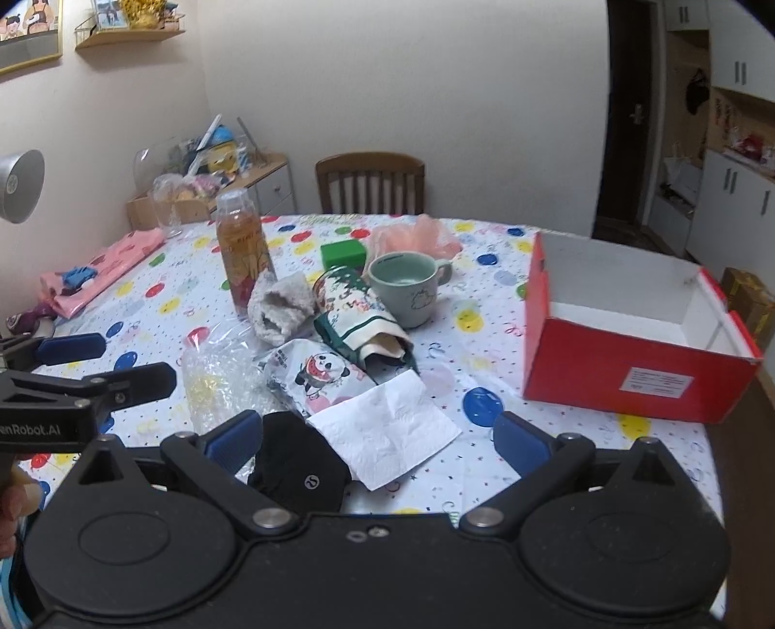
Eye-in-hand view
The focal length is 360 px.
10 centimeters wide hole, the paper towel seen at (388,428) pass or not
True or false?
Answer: True
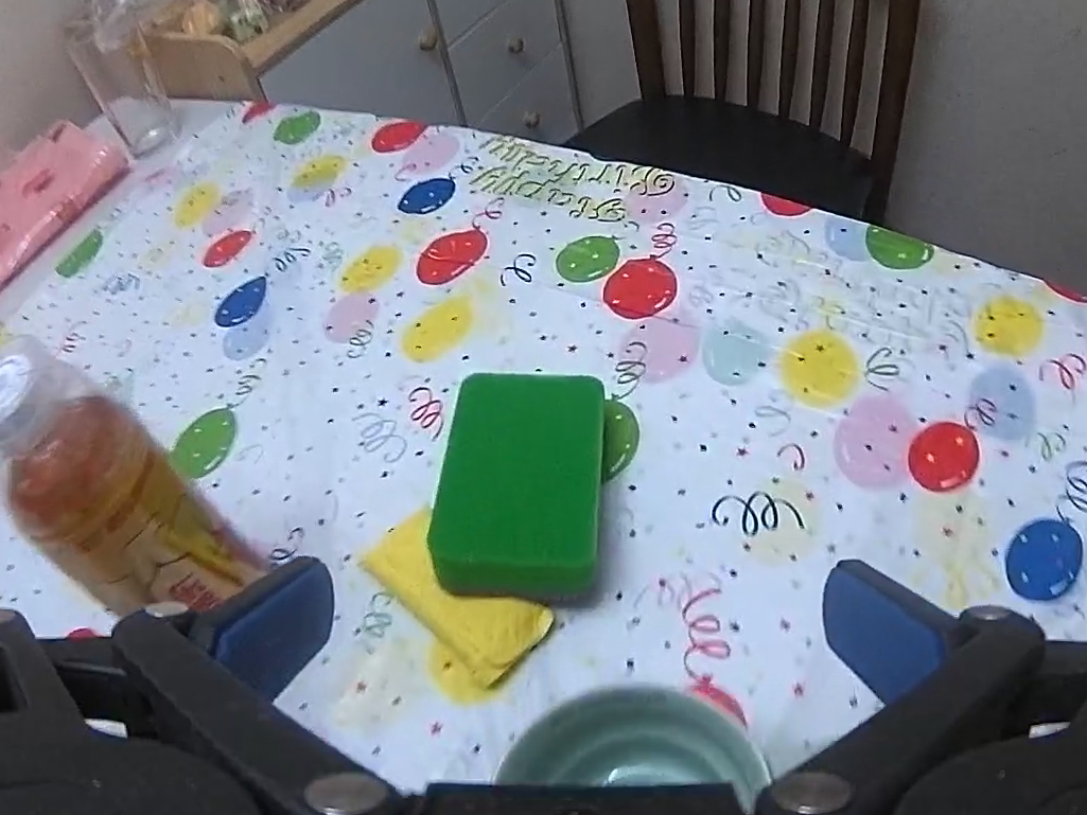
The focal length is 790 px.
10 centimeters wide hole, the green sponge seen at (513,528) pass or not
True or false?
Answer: True
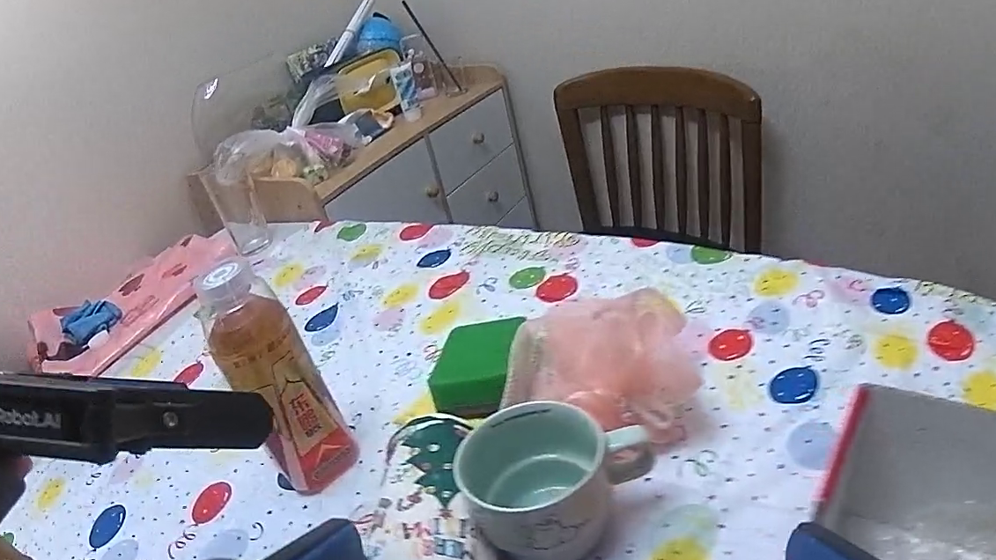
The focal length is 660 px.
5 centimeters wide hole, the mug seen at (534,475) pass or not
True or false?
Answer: False
